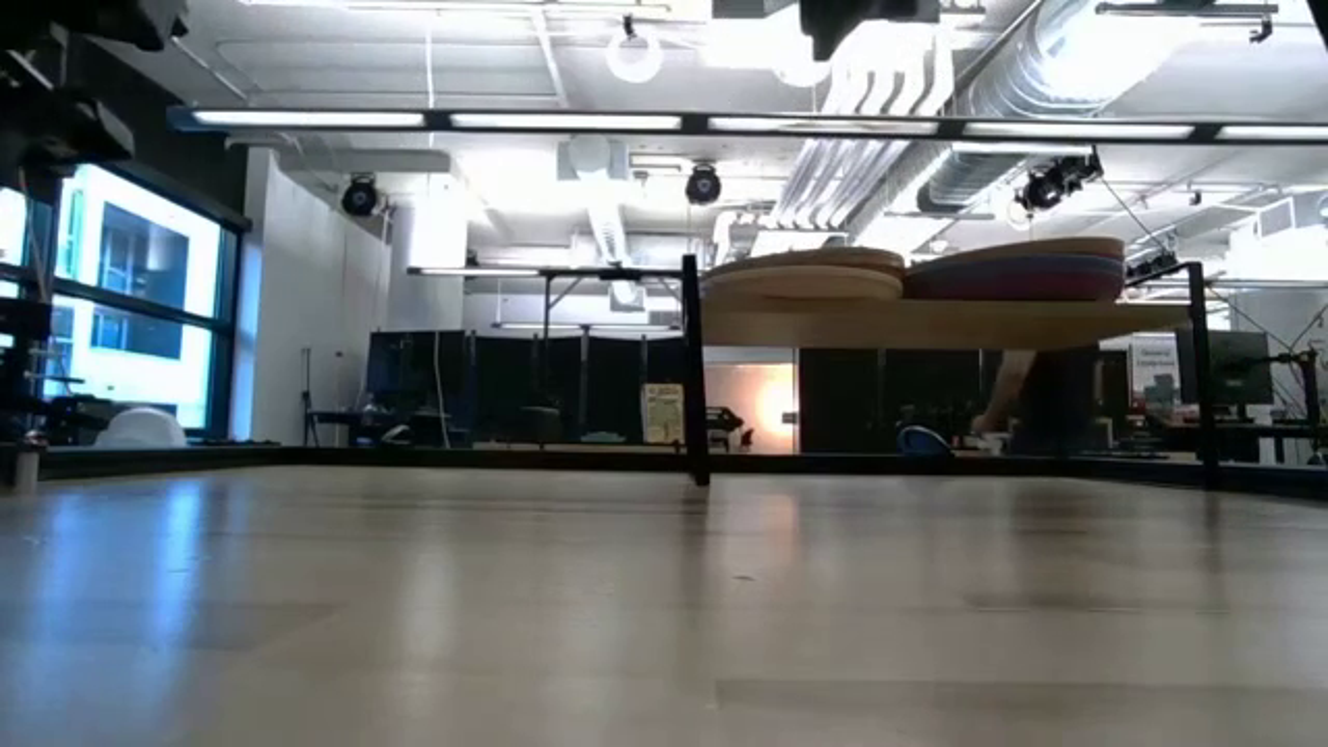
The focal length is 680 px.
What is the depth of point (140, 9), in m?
0.279
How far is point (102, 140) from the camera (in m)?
0.349
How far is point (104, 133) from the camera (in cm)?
32.9
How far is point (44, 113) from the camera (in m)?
0.291
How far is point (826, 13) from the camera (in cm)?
35.0
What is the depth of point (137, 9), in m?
0.278
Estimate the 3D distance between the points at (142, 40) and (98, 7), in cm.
1.8
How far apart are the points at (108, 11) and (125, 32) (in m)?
0.013
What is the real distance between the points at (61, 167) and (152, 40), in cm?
10.8
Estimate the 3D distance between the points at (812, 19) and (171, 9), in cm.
30.2
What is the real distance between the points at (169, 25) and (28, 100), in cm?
6.5
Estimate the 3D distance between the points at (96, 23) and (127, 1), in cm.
3.4
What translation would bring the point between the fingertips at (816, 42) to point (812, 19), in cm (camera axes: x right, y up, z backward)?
-0.5, 0.6, 1.1
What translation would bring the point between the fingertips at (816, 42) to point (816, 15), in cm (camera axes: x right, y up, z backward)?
-0.3, 0.8, 1.3
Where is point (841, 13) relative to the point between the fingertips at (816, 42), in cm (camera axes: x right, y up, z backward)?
1.5, 1.9, -0.6
